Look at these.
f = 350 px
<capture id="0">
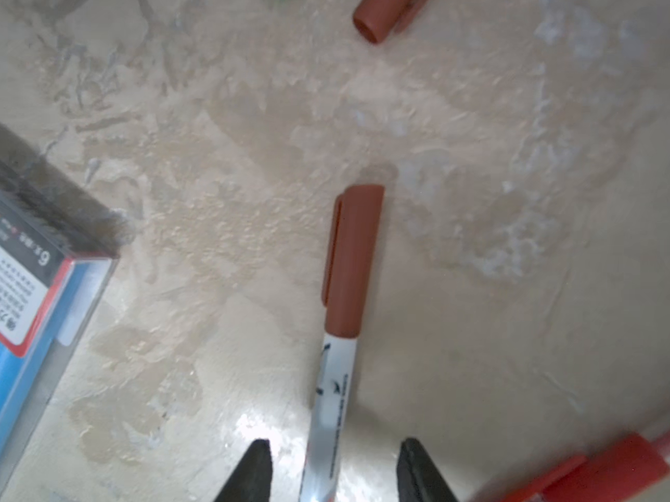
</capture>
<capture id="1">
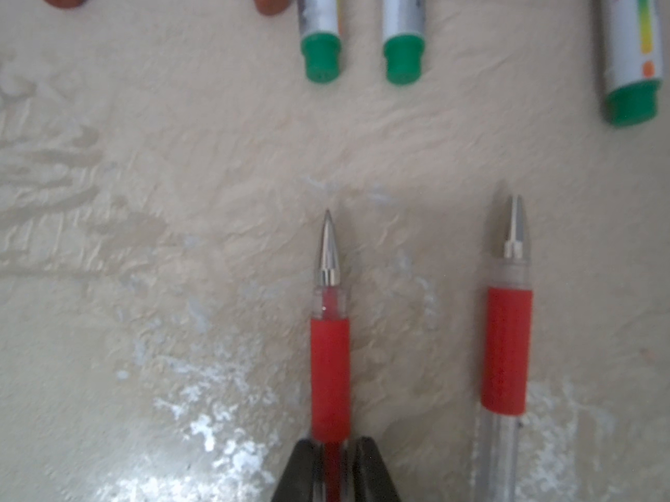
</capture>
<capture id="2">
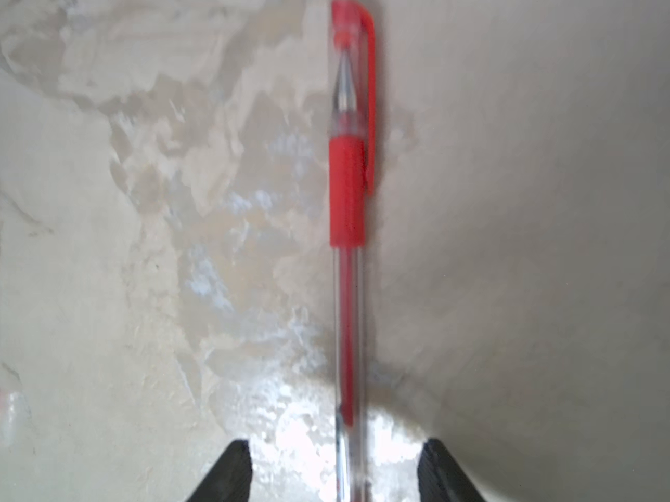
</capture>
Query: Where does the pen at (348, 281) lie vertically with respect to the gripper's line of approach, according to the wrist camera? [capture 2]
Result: Up 3.4 cm
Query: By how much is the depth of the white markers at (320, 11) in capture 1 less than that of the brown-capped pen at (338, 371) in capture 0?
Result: 2.2 cm
